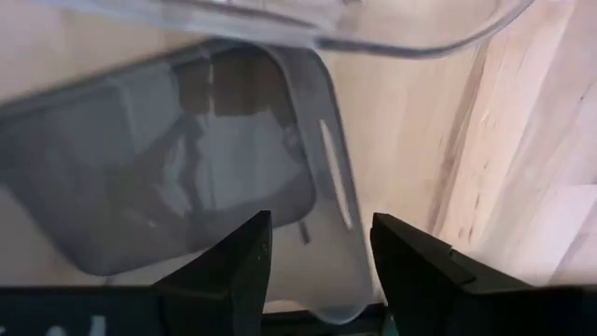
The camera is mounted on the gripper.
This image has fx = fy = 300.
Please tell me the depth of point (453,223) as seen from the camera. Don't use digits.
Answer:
twenty-four centimetres
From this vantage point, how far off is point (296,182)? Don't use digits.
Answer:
twenty-one centimetres
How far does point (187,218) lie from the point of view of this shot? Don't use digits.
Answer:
twenty-one centimetres
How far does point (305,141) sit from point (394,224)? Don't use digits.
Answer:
eleven centimetres
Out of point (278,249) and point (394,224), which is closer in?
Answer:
point (394,224)
